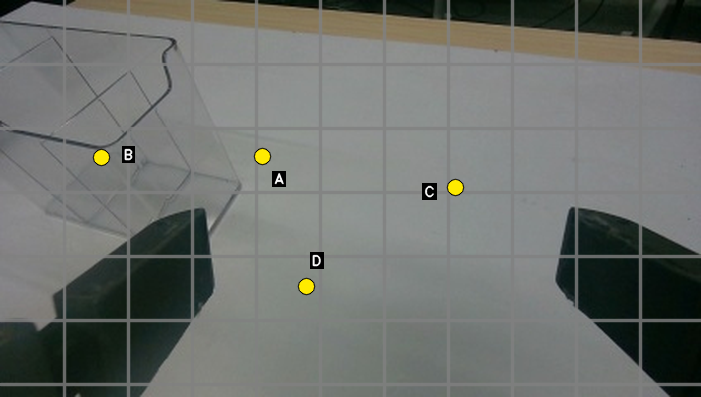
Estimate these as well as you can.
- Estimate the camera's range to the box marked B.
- 14.8 centimetres
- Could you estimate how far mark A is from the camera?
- 25.8 centimetres
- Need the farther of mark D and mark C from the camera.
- mark C
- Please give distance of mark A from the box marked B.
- 11.7 centimetres
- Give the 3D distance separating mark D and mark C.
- 11.0 centimetres
